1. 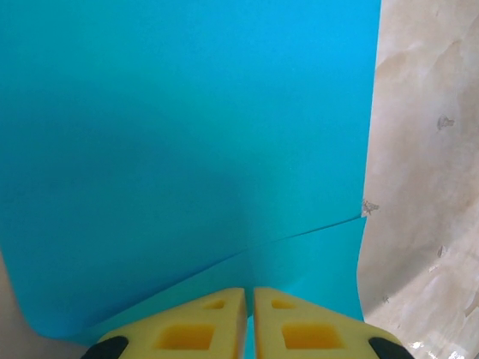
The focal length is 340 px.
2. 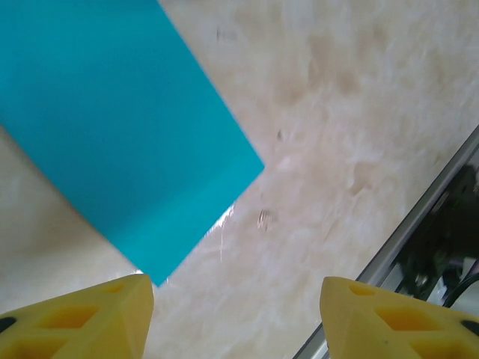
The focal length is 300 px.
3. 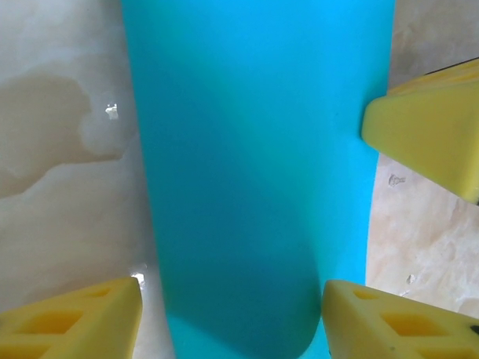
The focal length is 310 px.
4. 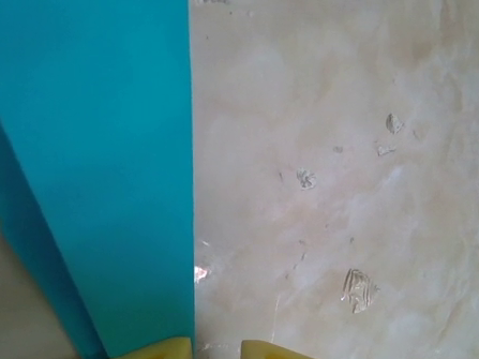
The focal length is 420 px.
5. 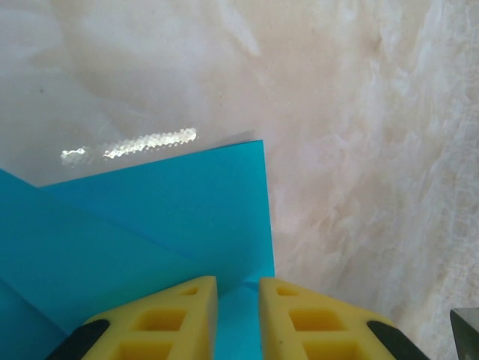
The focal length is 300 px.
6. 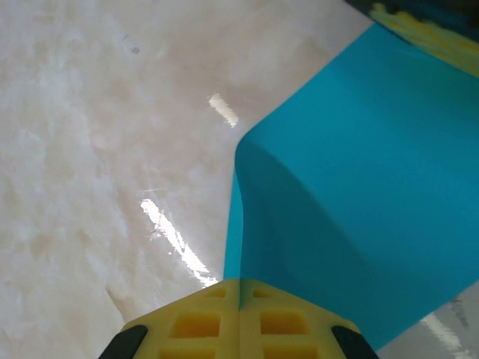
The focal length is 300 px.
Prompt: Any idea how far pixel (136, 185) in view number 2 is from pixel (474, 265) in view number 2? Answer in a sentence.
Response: From pixel (136, 185) in view number 2 to pixel (474, 265) in view number 2 it is 38 centimeters.

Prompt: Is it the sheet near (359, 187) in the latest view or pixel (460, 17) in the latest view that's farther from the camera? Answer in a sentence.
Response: Between pixel (460, 17) in the latest view and the sheet near (359, 187) in the latest view, the one that lies farther from the camera is the sheet near (359, 187) in the latest view.

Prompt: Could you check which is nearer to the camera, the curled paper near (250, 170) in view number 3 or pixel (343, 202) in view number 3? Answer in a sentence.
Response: Of the curled paper near (250, 170) in view number 3 and pixel (343, 202) in view number 3, the shallower in depth is the curled paper near (250, 170) in view number 3.

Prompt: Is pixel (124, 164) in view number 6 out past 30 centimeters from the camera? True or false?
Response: false

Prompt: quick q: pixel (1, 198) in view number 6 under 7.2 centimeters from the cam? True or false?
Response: false

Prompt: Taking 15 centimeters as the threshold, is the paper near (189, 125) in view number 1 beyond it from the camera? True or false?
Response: false

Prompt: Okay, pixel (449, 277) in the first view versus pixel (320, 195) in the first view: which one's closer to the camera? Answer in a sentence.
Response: Of pixel (449, 277) in the first view and pixel (320, 195) in the first view, the one in front from the camera's view is pixel (320, 195) in the first view.

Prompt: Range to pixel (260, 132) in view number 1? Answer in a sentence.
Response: The scene depth at pixel (260, 132) in view number 1 is 8 centimeters.

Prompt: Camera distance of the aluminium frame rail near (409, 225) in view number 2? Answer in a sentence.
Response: The estimated depth of the aluminium frame rail near (409, 225) in view number 2 from the camera is 30 centimeters.

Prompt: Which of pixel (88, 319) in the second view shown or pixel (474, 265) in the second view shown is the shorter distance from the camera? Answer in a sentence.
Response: Of pixel (88, 319) in the second view shown and pixel (474, 265) in the second view shown, nearest the camera position is pixel (88, 319) in the second view shown.

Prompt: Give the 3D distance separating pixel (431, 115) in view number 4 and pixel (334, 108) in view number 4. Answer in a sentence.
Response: The distance separating pixel (431, 115) in view number 4 and pixel (334, 108) in view number 4 is roughly 6 centimeters.

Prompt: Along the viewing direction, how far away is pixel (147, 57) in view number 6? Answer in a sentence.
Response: The scene depth at pixel (147, 57) in view number 6 is 15 centimeters.

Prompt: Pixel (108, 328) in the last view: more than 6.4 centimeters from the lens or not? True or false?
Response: true

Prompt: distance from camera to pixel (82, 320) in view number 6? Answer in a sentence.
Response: Pixel (82, 320) in view number 6 lies at roughly 15 centimeters from the camera.

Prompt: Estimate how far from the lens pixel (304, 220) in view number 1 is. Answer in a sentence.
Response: The estimated depth of pixel (304, 220) in view number 1 from the camera is 10 centimeters.

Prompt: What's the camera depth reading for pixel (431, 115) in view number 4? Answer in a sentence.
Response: Along the camera's viewing axis, pixel (431, 115) in view number 4 is 16 centimeters out.

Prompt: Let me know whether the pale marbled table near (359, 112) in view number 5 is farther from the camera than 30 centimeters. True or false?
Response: false

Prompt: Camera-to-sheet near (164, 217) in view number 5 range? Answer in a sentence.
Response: Measured from the camera, the sheet near (164, 217) in view number 5 is 8 centimeters away.

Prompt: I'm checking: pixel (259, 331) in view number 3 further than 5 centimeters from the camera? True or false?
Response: true

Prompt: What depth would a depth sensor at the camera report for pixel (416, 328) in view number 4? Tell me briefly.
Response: Pixel (416, 328) in view number 4 sits 16 centimeters from the camera.

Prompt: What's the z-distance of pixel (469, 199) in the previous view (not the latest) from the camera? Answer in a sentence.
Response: Relative to the camera, pixel (469, 199) in the previous view (not the latest) sits at a depth of 28 centimeters.

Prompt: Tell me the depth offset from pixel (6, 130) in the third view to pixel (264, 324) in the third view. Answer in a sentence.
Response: From the camera, pixel (264, 324) in the third view is more distant than pixel (6, 130) in the third view by 3 centimeters.

